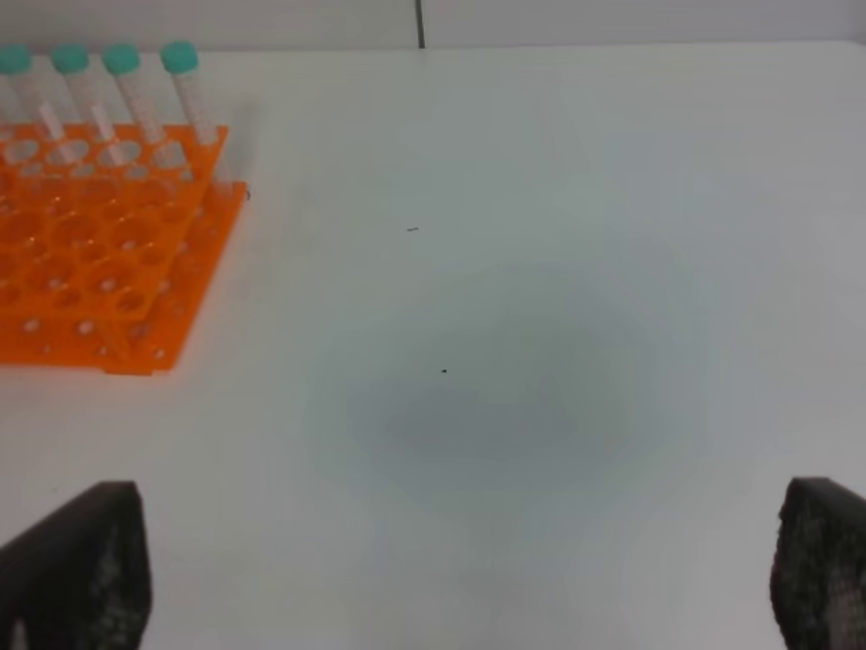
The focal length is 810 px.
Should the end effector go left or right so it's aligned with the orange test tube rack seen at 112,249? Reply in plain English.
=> Horizontally, the orange test tube rack is offset from the gripper to the left.
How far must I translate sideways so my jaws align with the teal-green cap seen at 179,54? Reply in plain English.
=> For the fingers to line up with the teal-green cap seen at 179,54, the hand should shift 14.6 cm left.
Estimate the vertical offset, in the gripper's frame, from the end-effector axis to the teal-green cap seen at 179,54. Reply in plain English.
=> Viewed through the wrist-mounted camera, the teal-green cap seen at 179,54 is displaced vertically from the gripper's boresight by 4.0 cm up.
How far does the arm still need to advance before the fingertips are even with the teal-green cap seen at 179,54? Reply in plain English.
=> Ignoring sideways offset, the teal-green cap seen at 179,54 is ahead of the fingertips along the approach axis by 39.6 cm.
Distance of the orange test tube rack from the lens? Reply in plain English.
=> Looking through the camera, the orange test tube rack is about 48.5 cm away.
